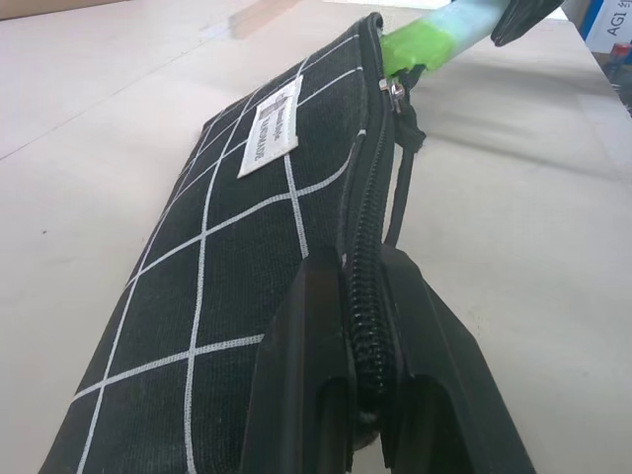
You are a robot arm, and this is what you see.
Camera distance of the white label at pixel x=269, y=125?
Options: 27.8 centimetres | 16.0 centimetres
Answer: 16.0 centimetres
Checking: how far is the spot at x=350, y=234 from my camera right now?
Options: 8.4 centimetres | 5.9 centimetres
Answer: 8.4 centimetres
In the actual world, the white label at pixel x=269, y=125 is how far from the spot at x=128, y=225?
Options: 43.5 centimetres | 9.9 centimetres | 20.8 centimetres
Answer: 9.9 centimetres
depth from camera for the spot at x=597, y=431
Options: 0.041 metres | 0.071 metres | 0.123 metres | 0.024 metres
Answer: 0.123 metres
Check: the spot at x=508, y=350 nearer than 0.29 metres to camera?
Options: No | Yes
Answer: Yes
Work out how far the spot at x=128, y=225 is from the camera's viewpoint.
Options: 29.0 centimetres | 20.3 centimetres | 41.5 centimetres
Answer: 20.3 centimetres
